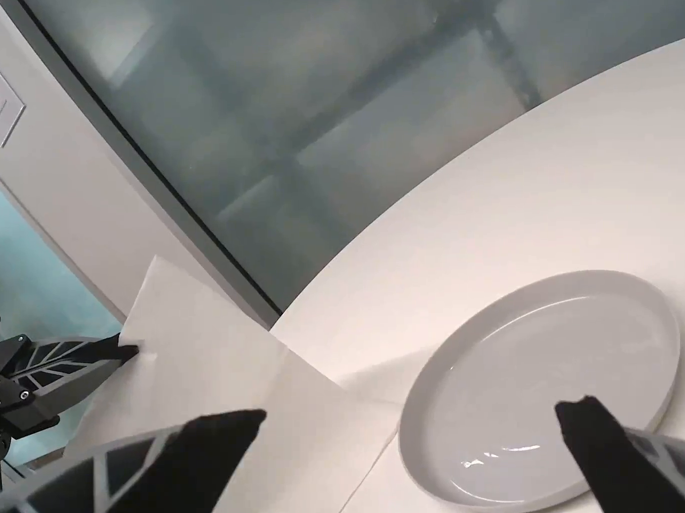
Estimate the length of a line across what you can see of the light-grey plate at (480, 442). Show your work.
Actual span: about 18.0 cm
Edges: (430, 493), (653, 286)
Apparent span = sqrt((653 - 430)^2 + (493 - 286)^2) = 304 px
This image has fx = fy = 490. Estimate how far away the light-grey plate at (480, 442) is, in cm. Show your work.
Depth = focal length * actual span / apparent span = 490 * 18.0 / 304 = 29.0 cm
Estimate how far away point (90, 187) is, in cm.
126.6
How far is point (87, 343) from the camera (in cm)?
30.0
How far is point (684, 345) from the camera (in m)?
0.257
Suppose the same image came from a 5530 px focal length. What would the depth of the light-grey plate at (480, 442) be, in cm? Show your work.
Depth = focal length * actual span / apparent span = 5530 * 18.0 / 304 = 327.4 cm
